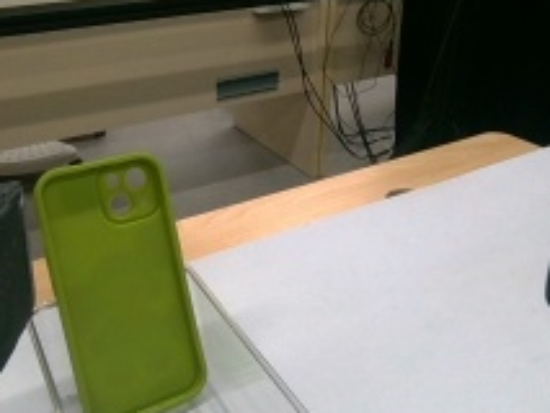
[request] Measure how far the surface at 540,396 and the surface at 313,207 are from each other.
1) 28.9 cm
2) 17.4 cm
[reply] 1) 28.9 cm
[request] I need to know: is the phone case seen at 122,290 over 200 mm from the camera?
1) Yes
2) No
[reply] 1) Yes
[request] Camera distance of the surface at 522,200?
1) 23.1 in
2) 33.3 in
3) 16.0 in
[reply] 1) 23.1 in
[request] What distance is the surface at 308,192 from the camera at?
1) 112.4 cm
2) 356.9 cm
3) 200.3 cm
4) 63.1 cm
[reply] 4) 63.1 cm
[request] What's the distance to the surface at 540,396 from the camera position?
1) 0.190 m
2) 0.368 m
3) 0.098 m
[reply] 2) 0.368 m
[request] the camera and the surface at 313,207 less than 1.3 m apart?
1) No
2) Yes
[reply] 2) Yes
